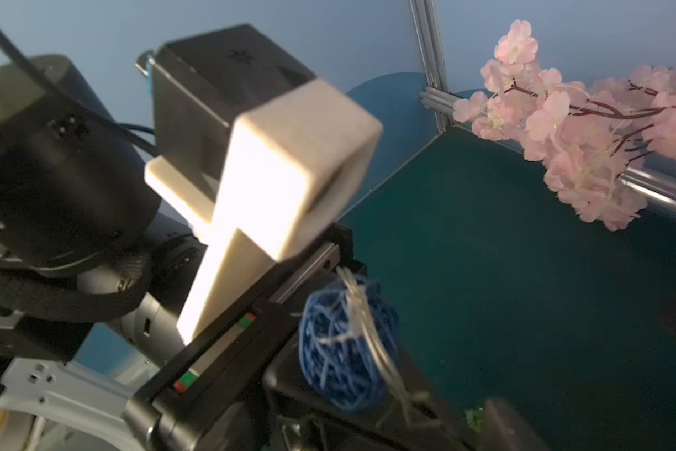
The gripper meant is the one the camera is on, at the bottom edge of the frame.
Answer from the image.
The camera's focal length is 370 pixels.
the blue ball offset left or right of the fingertips = Left 1.2 cm
vertical TCP jog to the blue ball in wrist frame = Up 0.1 cm
fingers to the blue ball forward along the tool axis = 2.3 cm
